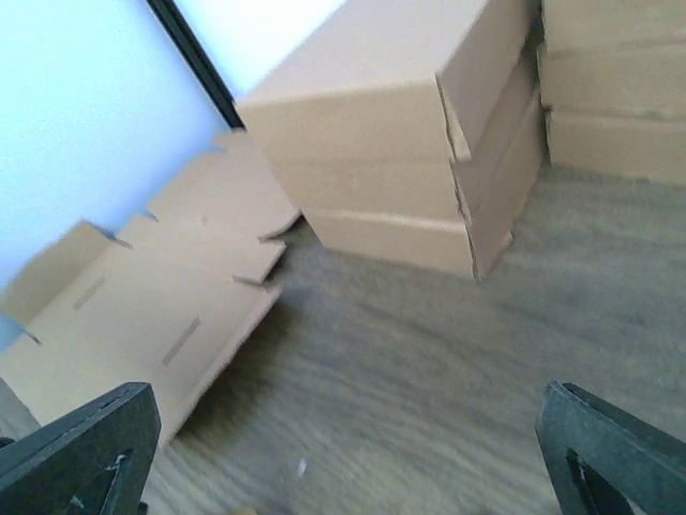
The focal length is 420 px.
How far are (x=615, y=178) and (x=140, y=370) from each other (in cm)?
51.5

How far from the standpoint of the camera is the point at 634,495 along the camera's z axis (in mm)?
65

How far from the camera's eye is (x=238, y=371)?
0.404m

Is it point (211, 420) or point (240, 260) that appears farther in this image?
point (240, 260)

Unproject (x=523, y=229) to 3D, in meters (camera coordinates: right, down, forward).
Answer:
(0.166, -0.026, 0.380)

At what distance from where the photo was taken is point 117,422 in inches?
3.12

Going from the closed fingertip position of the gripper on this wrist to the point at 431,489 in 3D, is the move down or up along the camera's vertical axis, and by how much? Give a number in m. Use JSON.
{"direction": "down", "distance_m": 0.116}

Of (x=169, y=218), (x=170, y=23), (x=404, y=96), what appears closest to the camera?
(x=404, y=96)

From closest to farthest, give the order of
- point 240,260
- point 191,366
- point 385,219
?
point 385,219, point 191,366, point 240,260

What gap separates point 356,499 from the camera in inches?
11.16

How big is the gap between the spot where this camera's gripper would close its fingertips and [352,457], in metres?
0.237

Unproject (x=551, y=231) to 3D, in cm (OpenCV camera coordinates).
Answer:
(18.5, -2.3, 36.6)

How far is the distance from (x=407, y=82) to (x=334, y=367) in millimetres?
234

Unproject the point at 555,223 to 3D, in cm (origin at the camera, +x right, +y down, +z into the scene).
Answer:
(19.1, -3.0, 37.0)

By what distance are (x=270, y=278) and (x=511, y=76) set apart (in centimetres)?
31.2

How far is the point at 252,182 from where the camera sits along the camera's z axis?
63.8 centimetres

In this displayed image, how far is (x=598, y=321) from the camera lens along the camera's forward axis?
0.977 ft

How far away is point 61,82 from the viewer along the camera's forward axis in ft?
2.058

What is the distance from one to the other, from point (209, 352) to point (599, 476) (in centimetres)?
40.4

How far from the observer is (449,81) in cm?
25.1

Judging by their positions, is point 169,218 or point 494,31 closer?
point 494,31

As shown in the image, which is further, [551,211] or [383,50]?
[551,211]

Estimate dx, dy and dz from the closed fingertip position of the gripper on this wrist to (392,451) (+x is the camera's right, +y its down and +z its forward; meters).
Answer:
(0.035, 0.103, 0.200)

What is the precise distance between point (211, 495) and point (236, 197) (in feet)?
1.348

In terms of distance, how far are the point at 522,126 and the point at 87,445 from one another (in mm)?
394

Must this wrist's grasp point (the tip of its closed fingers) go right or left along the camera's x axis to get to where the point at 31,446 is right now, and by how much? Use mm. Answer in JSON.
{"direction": "left", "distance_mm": 49}

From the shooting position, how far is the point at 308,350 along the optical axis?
0.387 metres
